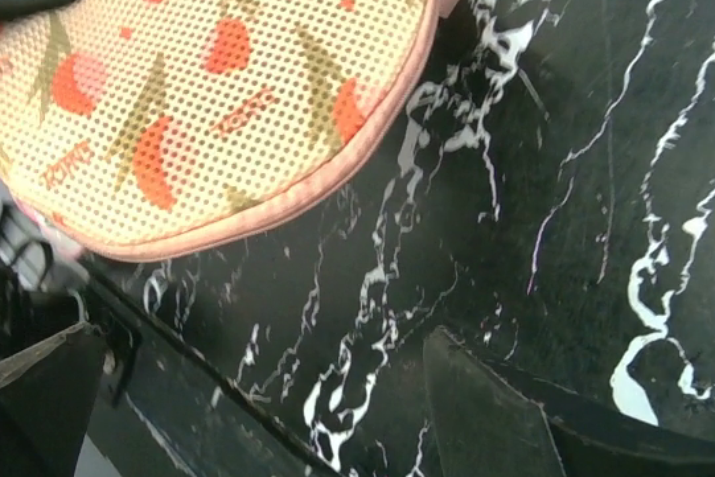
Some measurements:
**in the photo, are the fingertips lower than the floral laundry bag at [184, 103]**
yes

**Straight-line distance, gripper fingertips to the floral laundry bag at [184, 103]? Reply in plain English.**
approx 3.6 inches

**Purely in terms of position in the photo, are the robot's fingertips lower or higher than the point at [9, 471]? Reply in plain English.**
The robot's fingertips are higher in the photo.

